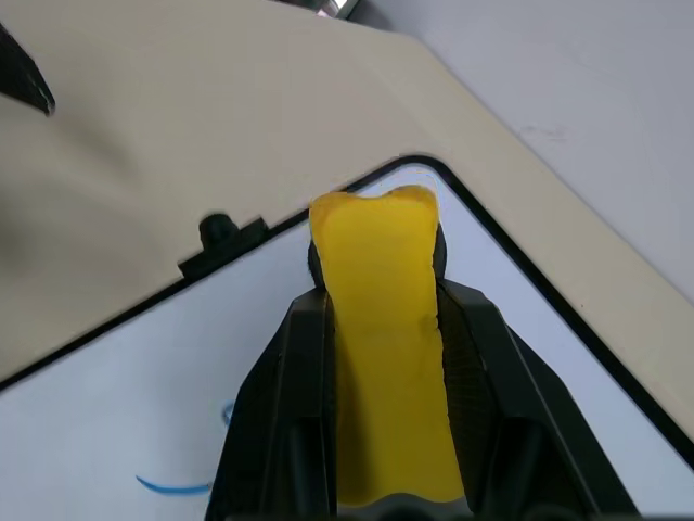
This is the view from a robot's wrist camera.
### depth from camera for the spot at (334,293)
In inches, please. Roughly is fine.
4 in.

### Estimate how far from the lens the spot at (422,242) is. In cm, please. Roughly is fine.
10 cm.

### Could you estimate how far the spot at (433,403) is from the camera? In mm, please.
88 mm.

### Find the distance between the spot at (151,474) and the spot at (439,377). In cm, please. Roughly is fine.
9 cm.

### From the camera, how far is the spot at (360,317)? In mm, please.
92 mm.

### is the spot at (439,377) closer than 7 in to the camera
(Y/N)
Y.

